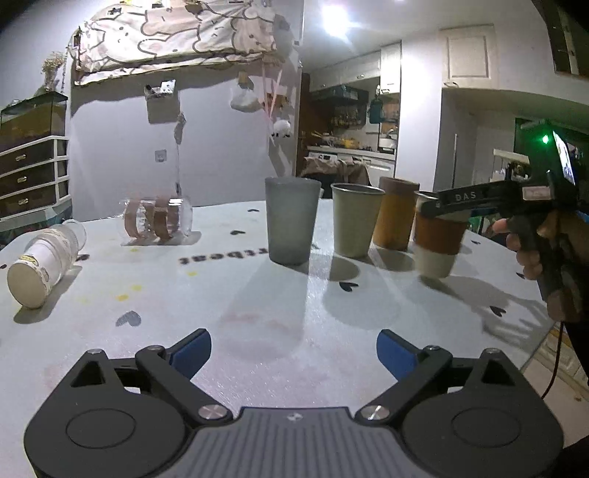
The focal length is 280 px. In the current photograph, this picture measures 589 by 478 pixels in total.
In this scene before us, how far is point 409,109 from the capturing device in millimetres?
1710

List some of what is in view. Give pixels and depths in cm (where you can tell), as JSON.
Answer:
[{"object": "white table", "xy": [258, 313], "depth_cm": 26.7}, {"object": "clear jar", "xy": [158, 221]}, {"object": "white bottle", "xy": [41, 265]}]

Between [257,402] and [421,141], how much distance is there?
6.759ft

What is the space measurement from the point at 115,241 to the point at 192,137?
84.8 cm

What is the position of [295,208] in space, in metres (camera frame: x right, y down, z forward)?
(0.002, -0.076, 0.340)

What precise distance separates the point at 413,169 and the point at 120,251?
198.9cm

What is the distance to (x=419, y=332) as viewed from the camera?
9.70 inches

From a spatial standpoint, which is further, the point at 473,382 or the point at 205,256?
the point at 205,256

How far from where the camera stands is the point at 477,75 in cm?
106.7

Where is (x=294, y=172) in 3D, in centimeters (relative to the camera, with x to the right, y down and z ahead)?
(0.4, -49.0, 133.7)

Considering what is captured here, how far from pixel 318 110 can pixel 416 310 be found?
3.60 metres

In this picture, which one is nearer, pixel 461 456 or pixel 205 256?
pixel 461 456

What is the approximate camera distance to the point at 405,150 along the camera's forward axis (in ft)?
6.10

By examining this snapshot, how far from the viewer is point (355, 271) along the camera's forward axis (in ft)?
1.20

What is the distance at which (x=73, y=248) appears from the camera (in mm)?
303

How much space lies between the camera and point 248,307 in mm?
275

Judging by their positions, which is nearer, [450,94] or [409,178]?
[450,94]

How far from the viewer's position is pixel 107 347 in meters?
0.20
